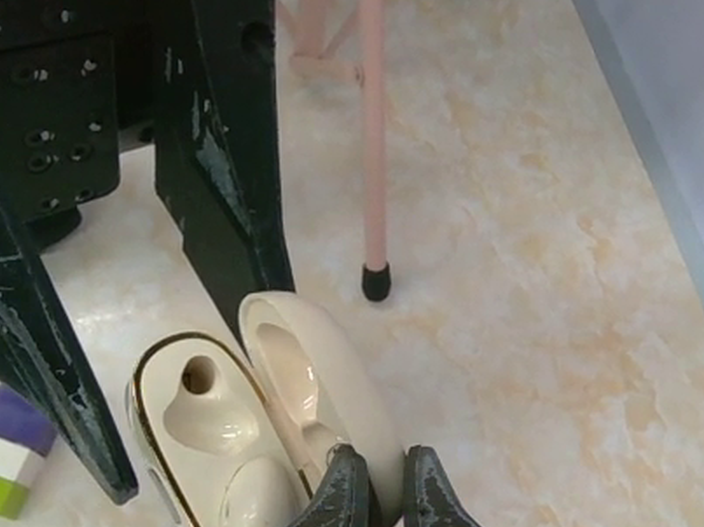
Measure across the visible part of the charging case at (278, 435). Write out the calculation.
Physical span ≈ 4.3 cm
Endpoints: (165, 493), (375, 386)
Span in the image = sqrt((375 - 165)^2 + (493 - 386)^2) = 236 px
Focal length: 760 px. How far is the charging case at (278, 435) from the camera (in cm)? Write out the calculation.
Distance from the camera = focal length * physical span / span in the image = 760 * 4.3 / 236 = 13.8 cm
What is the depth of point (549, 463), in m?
0.504
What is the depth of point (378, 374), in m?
0.499
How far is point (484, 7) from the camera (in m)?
0.607
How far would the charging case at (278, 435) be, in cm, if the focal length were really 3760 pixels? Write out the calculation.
Distance from the camera = focal length * physical span / span in the image = 3760 * 4.3 / 236 = 68.5 cm
